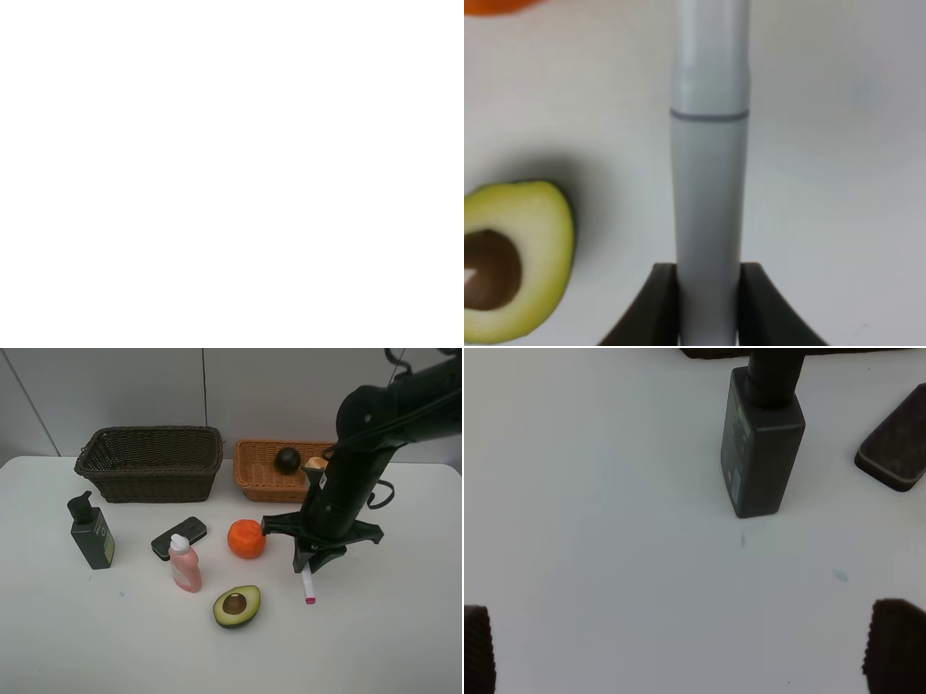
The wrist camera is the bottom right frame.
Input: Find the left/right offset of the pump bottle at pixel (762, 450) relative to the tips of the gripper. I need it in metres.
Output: right: 0.059 metres
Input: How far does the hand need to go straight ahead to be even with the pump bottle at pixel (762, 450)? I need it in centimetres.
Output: around 22.7 centimetres
